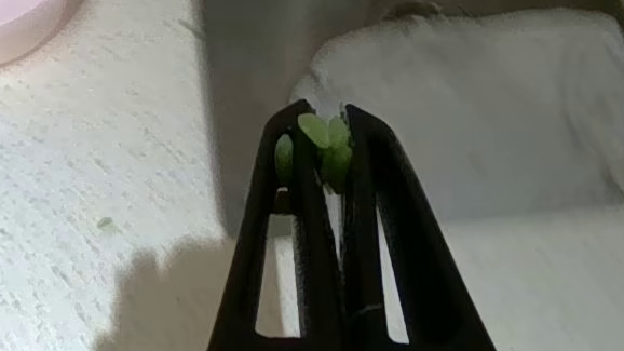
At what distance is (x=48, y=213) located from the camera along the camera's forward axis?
0.33 m

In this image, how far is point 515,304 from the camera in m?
0.36

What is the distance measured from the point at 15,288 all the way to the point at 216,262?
9.2 centimetres

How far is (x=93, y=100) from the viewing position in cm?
36.1

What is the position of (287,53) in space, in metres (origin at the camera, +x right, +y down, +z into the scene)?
(-0.026, -0.117, 0.662)

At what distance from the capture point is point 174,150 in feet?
1.17

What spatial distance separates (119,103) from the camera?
14.31 inches

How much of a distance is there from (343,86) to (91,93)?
1.052 ft

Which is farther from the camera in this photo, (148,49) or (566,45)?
(566,45)

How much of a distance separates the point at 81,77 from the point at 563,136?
46.6cm

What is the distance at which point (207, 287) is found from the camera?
0.33 meters

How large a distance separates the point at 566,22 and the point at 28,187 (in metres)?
0.58

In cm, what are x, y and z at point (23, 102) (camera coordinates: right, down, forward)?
(-15.1, -3.9, 35.2)

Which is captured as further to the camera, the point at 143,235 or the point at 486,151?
the point at 486,151

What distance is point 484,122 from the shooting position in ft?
2.15

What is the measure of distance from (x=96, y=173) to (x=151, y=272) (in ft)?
0.19

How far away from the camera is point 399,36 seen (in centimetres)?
68.3

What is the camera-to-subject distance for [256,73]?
0.64 metres

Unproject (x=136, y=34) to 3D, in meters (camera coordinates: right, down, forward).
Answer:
(-0.100, -0.080, 0.385)

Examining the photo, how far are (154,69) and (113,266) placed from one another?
0.11 metres

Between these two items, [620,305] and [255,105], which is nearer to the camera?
[620,305]
